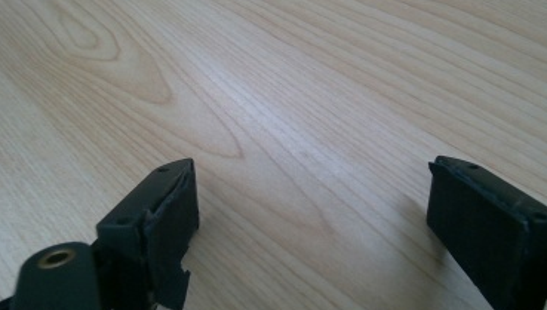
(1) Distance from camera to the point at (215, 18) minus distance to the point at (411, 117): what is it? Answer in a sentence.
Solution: Subtracting the depth of the point at (411, 117) from that of the point at (215, 18) gives 1.2 inches.
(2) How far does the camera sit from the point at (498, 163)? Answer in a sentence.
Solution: In camera coordinates, the point at (498, 163) has a depth of 4.5 inches.
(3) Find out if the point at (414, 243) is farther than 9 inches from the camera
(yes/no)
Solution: No
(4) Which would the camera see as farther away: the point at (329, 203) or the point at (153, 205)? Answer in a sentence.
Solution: Checking the point at (329, 203) against the point at (153, 205), the farther from the camera turns out to be the point at (329, 203).
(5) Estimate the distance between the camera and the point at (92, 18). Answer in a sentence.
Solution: The camera is separated from the point at (92, 18) by 6.2 inches.
